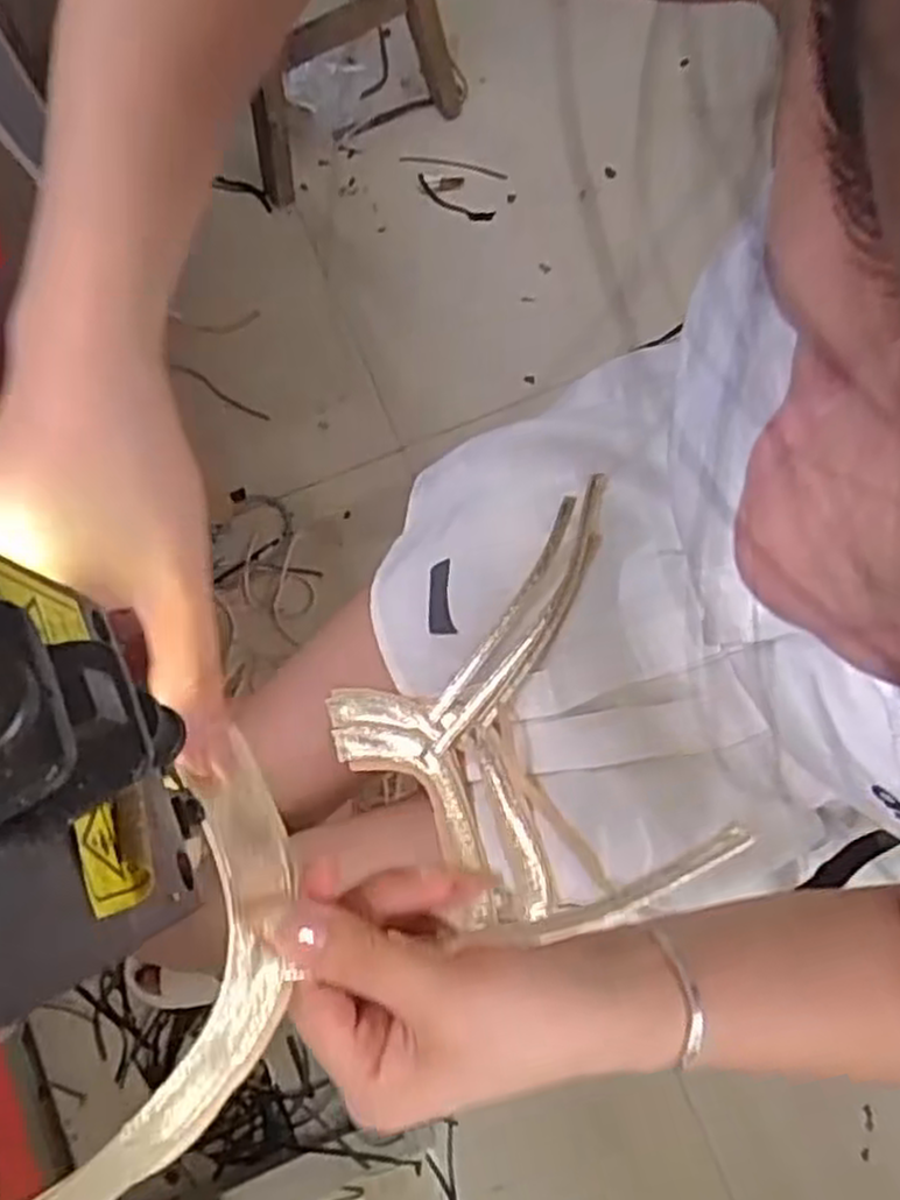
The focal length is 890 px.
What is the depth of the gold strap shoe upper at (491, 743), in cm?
57.5
